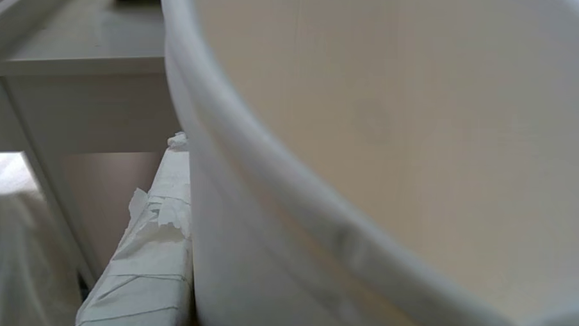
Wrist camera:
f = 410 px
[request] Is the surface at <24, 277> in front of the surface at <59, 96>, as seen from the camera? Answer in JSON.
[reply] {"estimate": false}
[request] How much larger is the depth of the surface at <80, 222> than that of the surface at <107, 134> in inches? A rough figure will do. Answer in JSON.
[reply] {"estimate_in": 3}
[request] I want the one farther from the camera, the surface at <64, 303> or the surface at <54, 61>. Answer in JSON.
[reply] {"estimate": "surface at <64, 303>"}
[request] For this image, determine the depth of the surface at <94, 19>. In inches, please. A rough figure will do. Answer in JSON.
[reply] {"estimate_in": 16}
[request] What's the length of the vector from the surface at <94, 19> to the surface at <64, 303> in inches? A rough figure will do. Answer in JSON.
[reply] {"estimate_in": 18}
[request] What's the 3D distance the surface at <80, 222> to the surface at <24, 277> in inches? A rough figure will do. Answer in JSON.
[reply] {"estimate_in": 9}
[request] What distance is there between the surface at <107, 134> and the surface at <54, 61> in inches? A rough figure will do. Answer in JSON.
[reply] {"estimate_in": 3}
